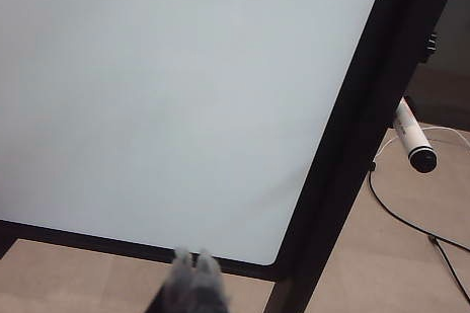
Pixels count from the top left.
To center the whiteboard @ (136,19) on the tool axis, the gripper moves 59 mm left and 35 mm down.
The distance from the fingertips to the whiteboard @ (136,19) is 222 mm.
